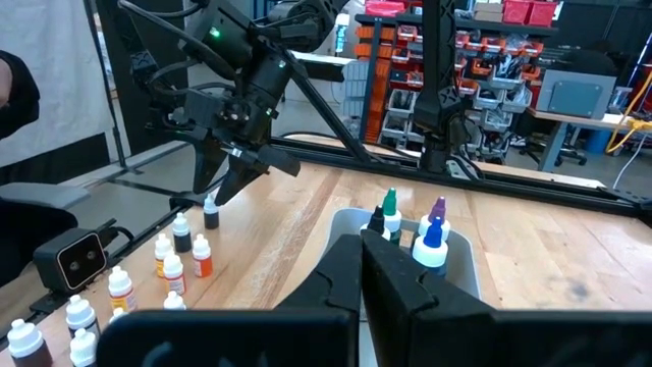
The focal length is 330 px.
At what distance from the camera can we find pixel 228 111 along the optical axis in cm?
35.8

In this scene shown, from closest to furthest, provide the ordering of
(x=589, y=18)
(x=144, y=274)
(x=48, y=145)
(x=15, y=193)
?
(x=144, y=274) < (x=15, y=193) < (x=48, y=145) < (x=589, y=18)

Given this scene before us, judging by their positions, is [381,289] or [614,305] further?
[614,305]

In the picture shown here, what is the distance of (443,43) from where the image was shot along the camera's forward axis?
53.0 centimetres

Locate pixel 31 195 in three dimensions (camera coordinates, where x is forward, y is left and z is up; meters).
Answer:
(0.569, 0.518, -0.018)

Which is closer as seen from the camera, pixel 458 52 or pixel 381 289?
pixel 381 289

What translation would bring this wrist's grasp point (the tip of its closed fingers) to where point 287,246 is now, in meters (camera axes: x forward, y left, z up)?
(0.314, 0.062, -0.060)

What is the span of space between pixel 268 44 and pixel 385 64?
2132 millimetres

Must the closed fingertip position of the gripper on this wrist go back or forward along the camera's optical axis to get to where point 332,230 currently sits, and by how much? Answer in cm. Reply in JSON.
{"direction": "forward", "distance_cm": 23.3}

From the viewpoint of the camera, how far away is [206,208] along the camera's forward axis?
1.407 ft

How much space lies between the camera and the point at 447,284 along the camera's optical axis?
68 millimetres

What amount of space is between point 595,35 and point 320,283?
4849mm

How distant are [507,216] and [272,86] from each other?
1.420ft

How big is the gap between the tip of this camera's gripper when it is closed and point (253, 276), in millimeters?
284

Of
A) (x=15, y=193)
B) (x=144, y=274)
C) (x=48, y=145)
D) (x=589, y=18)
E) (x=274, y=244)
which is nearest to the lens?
(x=144, y=274)

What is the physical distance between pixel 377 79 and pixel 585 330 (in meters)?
2.577

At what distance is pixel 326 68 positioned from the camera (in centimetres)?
418.7

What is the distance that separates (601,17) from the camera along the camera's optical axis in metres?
3.540

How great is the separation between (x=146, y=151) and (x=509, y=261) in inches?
114.29

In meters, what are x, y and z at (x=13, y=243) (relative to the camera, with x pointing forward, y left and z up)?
(0.542, 0.521, -0.096)

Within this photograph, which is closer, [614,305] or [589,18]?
[614,305]

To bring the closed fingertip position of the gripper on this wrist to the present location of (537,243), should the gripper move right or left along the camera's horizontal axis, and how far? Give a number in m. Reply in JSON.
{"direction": "right", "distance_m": 0.298}

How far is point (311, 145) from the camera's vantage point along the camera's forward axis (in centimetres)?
72.5

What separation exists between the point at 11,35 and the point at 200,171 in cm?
215.8

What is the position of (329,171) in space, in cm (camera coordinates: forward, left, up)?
(65.4, -0.4, 2.6)

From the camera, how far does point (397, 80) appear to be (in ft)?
7.342

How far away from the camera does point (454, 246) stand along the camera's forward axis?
1.057ft
